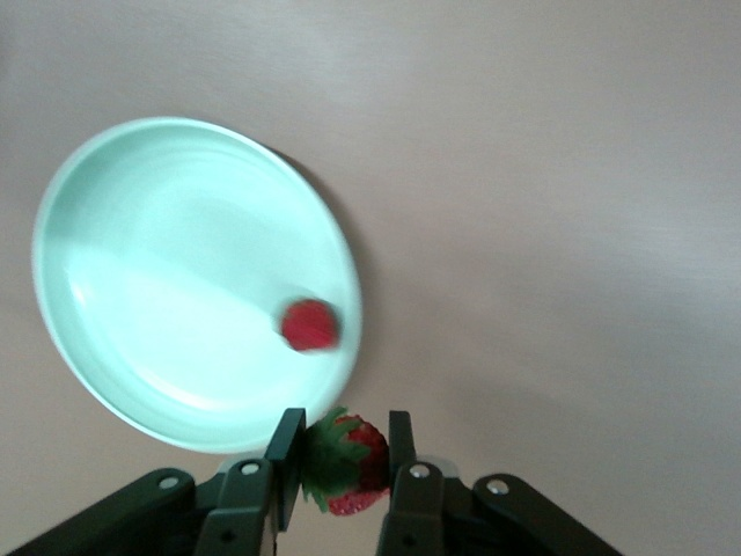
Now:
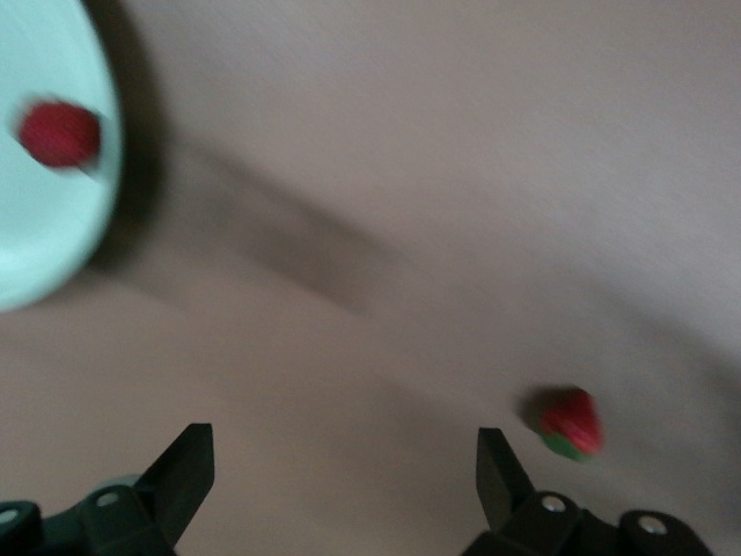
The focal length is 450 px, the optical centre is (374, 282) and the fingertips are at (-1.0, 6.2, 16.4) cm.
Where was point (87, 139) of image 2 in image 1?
[332, 330]
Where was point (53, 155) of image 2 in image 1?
[305, 344]
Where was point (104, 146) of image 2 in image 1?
[344, 330]
